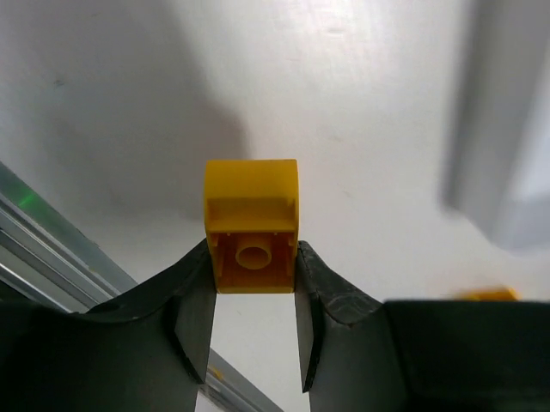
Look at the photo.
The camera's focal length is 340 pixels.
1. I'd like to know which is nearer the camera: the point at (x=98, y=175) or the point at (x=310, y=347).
point at (x=310, y=347)
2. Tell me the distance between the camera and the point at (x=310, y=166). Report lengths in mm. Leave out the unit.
175
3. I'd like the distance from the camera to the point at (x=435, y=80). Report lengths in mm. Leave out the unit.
156
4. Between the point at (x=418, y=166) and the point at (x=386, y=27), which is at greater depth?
point at (x=418, y=166)
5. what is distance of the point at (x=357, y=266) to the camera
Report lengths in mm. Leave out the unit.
226
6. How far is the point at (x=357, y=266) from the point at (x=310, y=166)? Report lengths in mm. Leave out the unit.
88
